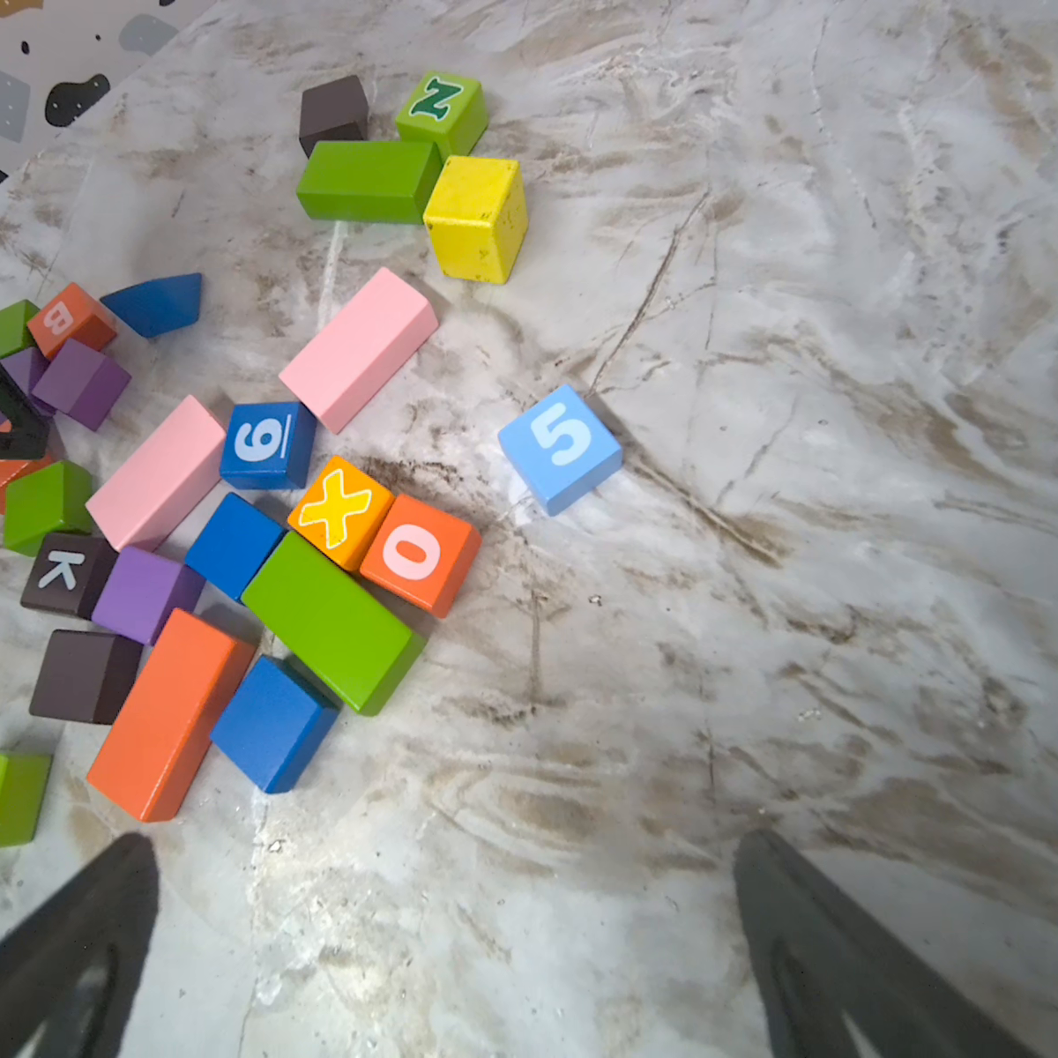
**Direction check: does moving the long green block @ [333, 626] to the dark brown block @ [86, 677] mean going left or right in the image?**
left

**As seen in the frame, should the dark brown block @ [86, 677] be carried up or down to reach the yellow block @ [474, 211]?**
up

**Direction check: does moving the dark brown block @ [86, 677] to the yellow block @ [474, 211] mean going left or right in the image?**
right

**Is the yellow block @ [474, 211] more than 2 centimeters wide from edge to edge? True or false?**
true

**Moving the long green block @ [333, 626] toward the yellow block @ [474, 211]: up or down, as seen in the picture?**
up

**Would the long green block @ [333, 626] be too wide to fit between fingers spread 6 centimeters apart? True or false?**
false

